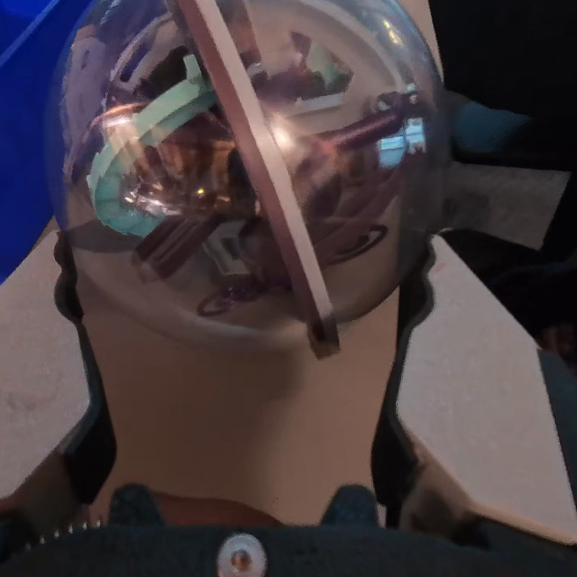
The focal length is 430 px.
Of pixel (226, 266) and pixel (178, 427), nearest the camera position is pixel (226, 266).
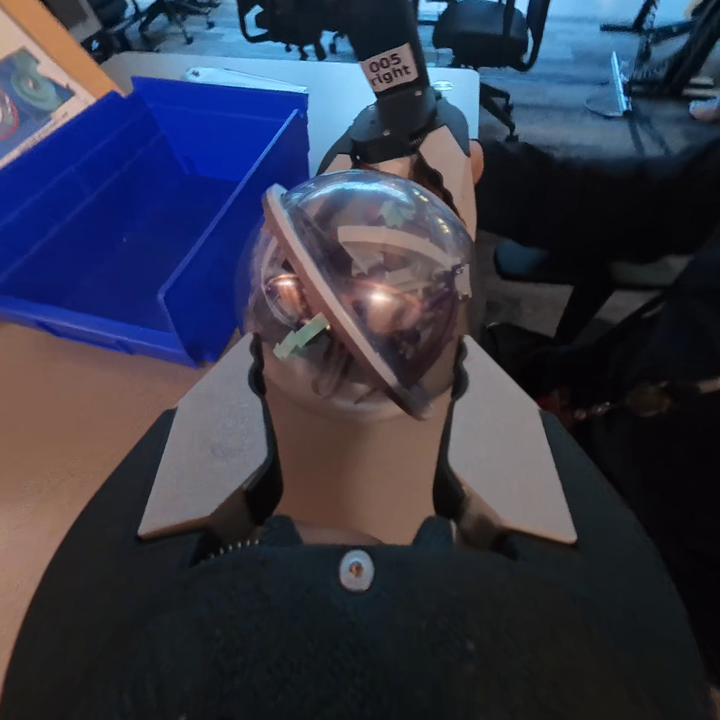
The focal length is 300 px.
Of the maze ball at pixel (362, 288) and the table at pixel (58, 409), nearest the camera position is the maze ball.
